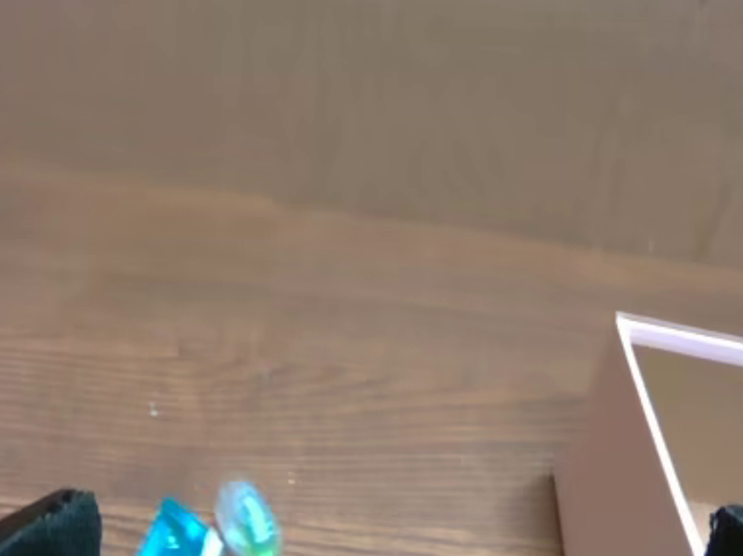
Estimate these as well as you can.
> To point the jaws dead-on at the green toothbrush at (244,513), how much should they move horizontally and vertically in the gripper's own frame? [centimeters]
left: 6.5 cm / down: 12.4 cm
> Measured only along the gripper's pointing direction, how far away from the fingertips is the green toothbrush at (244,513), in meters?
0.129 m
